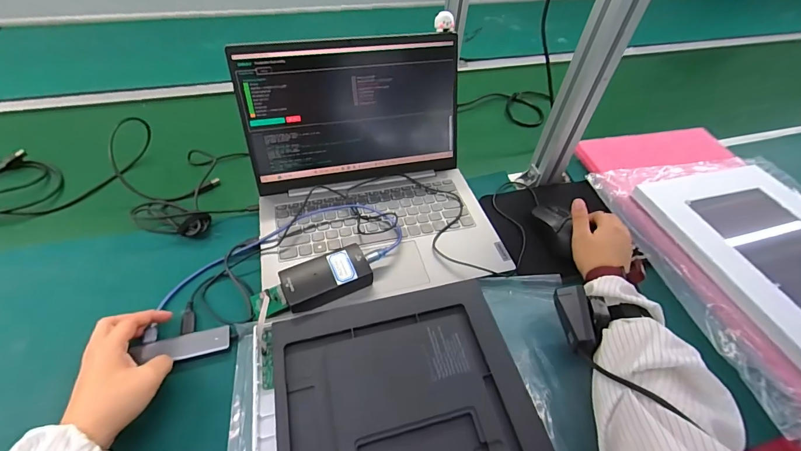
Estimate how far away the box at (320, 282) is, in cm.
44.0
